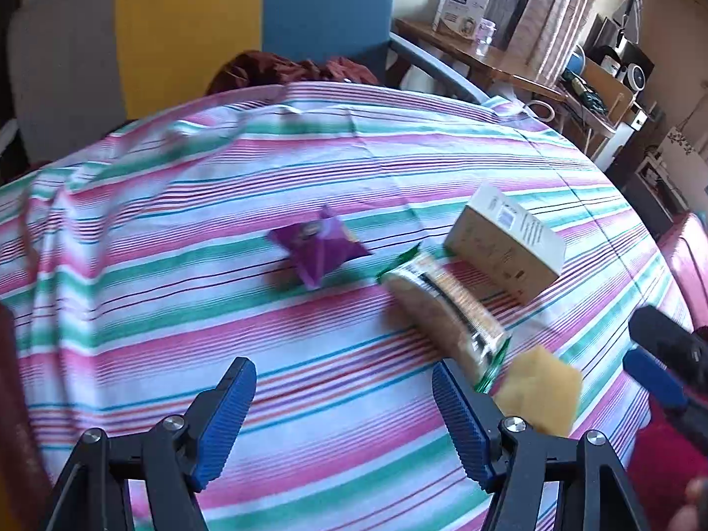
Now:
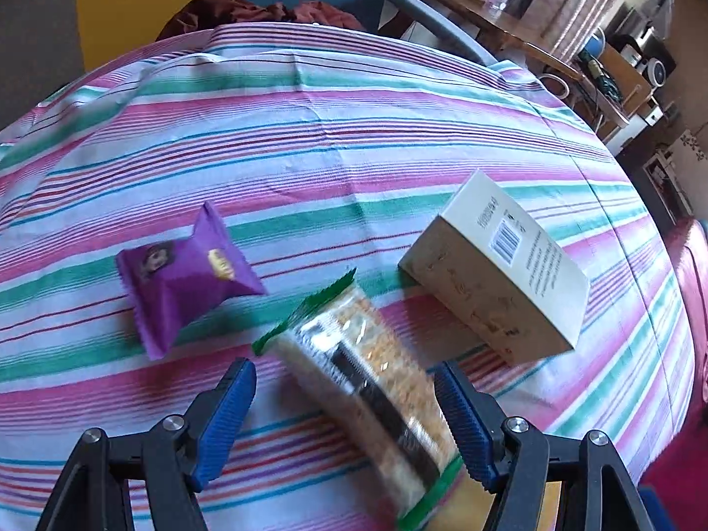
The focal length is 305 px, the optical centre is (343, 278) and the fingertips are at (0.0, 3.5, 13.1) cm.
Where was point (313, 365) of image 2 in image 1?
[413, 283]
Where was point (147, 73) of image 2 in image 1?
[243, 116]
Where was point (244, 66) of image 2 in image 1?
[317, 117]
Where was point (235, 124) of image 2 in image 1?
[320, 159]
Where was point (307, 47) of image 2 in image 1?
[352, 102]
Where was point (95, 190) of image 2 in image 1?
[220, 197]
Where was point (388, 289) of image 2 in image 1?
[439, 257]
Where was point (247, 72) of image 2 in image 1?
[319, 121]
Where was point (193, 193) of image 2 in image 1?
[304, 202]
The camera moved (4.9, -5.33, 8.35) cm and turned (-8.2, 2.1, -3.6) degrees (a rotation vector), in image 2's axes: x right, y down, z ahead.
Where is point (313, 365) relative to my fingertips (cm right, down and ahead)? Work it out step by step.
Same point in image 1: (413, 283)
Lens distortion: small
Without the rotation = (413, 283) rotated by (8.2, -2.1, 3.6) degrees = (403, 243)
Shift in y = 243 - 365 = -122 px
Pixels from centre = 243 - 278 = -35 px
Depth = (focal length × move down - pixels from centre × move ahead) / shift = (305 × (-5.33) - (-35) × 8.35) / (-122) = (-1625.65 - (-292.25)) / (-122) = -1333.4 / (-122) = 10.9 cm
Right of the camera = (x - centre x) × depth / focal length = (313 - 343) × 10.9 / 305 = -1.1 cm
Down from the camera = (y - centre y) × depth / focal length = (365 - 278) × 10.9 / 305 = 3.1 cm
From the fingertips = (right, down, depth) - fingertips = (-1.1, 3.1, 10.9) - (0.0, 3.5, 13.1) = (-1.1, -0.4, -2.2) cm
Would the fingertips close on that exact spot? yes
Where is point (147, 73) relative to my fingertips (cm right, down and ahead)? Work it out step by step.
Same point in image 1: (243, 116)
Lens distortion: too large to triangulate
Depth ≈ 15.8 cm
Right of the camera ≈ -15.3 cm
Down from the camera ≈ -16.0 cm
From the fingertips = (right, down, depth) - fingertips = (-15.3, -16.0, 15.8) - (0.0, 3.5, 13.1) = (-15.3, -19.5, 2.7) cm
Would the fingertips close on that exact spot? no
